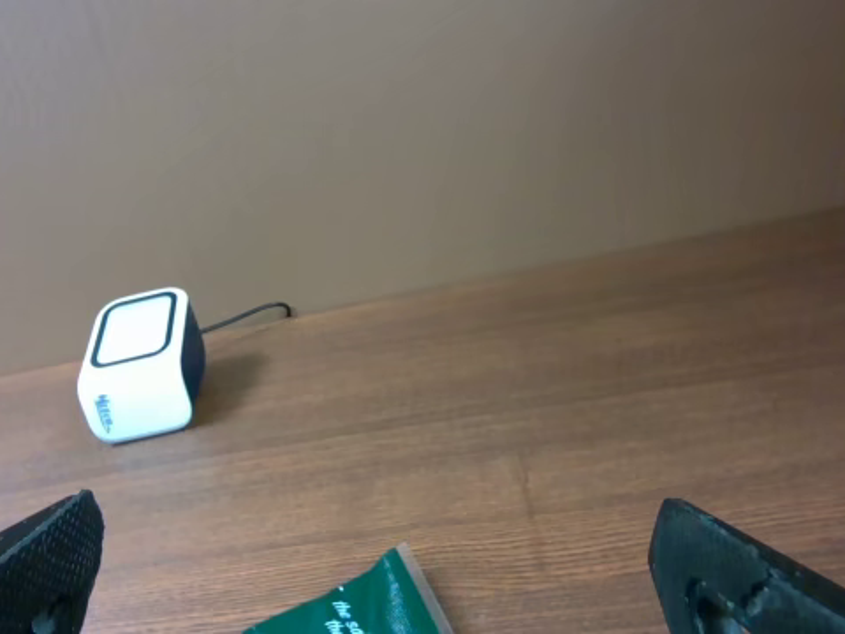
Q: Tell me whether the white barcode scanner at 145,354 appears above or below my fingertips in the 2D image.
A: above
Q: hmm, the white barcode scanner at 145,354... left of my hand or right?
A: left
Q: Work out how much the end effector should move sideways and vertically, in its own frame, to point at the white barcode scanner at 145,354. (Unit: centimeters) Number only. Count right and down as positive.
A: (-19.4, 15.5)
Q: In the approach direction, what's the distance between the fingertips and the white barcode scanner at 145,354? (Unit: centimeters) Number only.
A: 34.2
